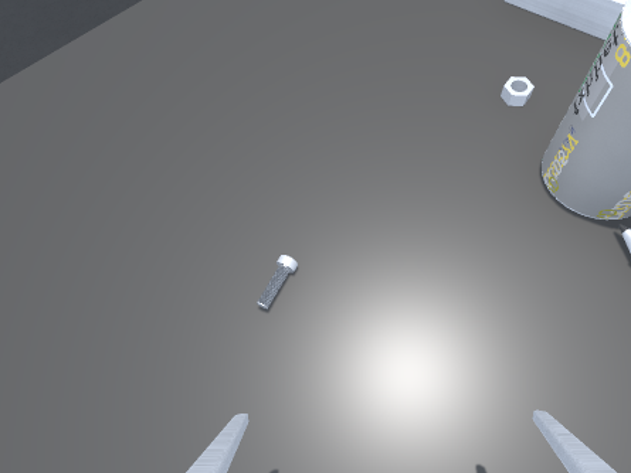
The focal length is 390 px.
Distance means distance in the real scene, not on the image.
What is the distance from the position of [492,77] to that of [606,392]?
0.808 feet

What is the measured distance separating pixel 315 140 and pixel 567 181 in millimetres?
178

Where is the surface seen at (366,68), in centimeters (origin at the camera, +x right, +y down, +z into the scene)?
(4.4, -13.9, 33.7)

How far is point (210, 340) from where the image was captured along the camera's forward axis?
243mm

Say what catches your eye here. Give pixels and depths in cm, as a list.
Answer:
- nut [516, 87]: 29.7 cm
- bolt [277, 279]: 24.5 cm

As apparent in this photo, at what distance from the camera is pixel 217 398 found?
22.5 cm

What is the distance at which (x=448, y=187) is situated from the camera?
268 mm

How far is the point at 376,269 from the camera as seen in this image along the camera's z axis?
247mm

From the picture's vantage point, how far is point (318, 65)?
34.7 centimetres

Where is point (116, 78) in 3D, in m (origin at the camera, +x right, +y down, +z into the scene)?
(-0.167, -0.134, 0.376)

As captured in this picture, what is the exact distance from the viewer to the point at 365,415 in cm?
20.6

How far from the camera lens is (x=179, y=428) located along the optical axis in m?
0.221

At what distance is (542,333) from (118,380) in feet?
0.825

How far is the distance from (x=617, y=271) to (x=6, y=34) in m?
2.091

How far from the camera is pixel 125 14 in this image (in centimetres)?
42.0
